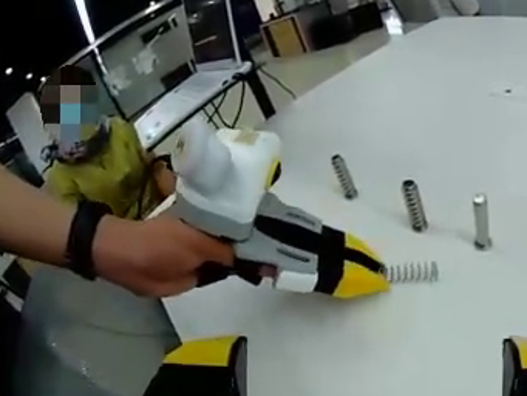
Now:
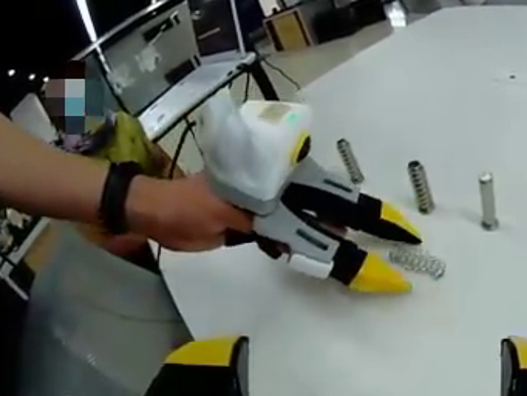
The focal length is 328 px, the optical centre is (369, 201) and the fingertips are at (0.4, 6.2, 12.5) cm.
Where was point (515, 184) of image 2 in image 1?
[509, 202]
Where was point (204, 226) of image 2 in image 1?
[181, 260]
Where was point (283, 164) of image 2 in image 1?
[258, 188]
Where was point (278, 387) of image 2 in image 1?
out of view
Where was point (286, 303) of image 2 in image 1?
[277, 321]
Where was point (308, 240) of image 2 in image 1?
[290, 256]
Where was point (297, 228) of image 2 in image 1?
[277, 247]
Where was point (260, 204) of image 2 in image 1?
[238, 229]
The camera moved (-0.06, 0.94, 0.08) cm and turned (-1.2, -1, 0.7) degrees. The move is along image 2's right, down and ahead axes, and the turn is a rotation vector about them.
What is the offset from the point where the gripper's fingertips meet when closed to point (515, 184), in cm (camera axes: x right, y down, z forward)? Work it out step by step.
In image 1: (509, 202)
Lens distortion: too large to triangulate
Depth ≈ 31.2 cm
Right of the camera ≈ 14.9 cm
Down from the camera ≈ -1.7 cm
Offset = (right, down, depth) - fingertips = (14.9, -1.7, 31.2) - (0.4, 6.2, 12.5) = (14.5, -7.9, 18.7) cm
Between the fingers? no
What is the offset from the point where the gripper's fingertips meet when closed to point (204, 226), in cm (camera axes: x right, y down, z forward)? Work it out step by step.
In image 1: (181, 260)
Lens distortion: too large to triangulate
Depth ≈ 23.3 cm
Right of the camera ≈ -12.9 cm
Down from the camera ≈ 2.0 cm
Offset = (right, down, depth) - fingertips = (-12.9, 2.0, 23.3) - (0.4, 6.2, 12.5) = (-13.3, -4.2, 10.8) cm
Between the fingers? no
